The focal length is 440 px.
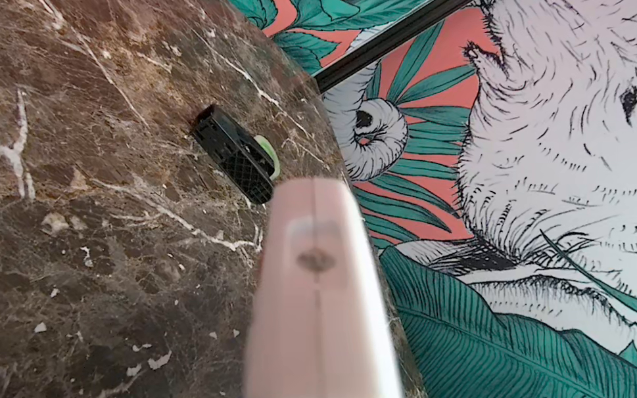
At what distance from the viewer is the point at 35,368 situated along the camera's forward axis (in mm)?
216

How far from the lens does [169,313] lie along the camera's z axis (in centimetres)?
30.8

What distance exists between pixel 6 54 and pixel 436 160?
722 mm

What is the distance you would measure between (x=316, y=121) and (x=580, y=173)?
456 mm

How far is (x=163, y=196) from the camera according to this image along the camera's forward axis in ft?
1.154

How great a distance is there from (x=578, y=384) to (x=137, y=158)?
2.396 ft

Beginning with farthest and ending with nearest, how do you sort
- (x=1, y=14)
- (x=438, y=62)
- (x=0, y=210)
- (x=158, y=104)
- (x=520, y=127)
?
1. (x=438, y=62)
2. (x=520, y=127)
3. (x=158, y=104)
4. (x=1, y=14)
5. (x=0, y=210)

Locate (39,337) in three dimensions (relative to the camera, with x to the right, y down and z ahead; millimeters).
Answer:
(-143, 66, 224)

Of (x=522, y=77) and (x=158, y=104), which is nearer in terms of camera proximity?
(x=158, y=104)

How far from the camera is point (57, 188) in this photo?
0.269 m

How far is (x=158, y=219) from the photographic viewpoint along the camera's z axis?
33.6 centimetres

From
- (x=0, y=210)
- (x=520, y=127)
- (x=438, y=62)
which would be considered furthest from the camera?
(x=438, y=62)

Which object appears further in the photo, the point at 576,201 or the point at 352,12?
the point at 352,12

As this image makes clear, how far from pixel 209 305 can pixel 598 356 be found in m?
0.653

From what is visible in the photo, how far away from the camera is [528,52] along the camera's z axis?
817 mm

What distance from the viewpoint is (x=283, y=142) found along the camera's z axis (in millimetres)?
621

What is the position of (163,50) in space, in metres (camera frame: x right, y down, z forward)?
(-0.155, -0.138, 0.441)

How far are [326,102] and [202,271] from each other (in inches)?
27.15

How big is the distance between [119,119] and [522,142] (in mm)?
690

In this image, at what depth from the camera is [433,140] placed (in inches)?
34.30

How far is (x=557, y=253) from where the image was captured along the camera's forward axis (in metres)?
0.746

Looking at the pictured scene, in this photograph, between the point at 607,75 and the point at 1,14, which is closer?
the point at 1,14

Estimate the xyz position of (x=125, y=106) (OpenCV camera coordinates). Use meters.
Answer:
(-0.155, -0.070, 0.356)
